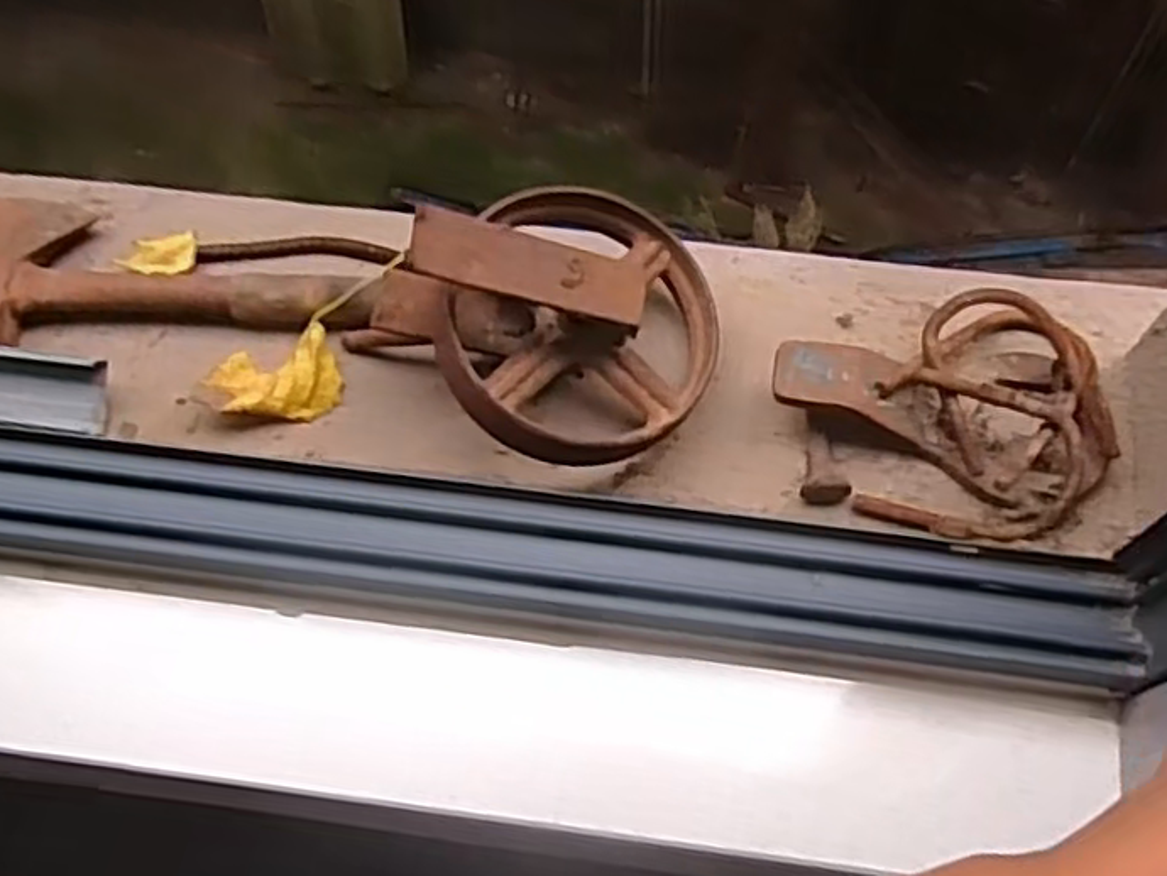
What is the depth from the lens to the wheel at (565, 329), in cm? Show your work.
Edges: (436, 325), (719, 325)
Actual span across the view ≈ 17.7 cm
Apparent span = 719 - 436 = 283 px
Focal length ≈ 1060 px
Depth = focal length * actual span / apparent span = 1060 * 17.7 / 283 = 66.3 cm
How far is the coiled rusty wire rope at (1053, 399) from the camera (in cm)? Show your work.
Edges: (875, 391), (1104, 393)
Actual span across the view ≈ 14.3 cm
Apparent span = sqrt((1104 - 875)^2 + (393 - 391)^2) = 229 px
Depth = focal length * actual span / apparent span = 1060 * 14.3 / 229 = 66.2 cm
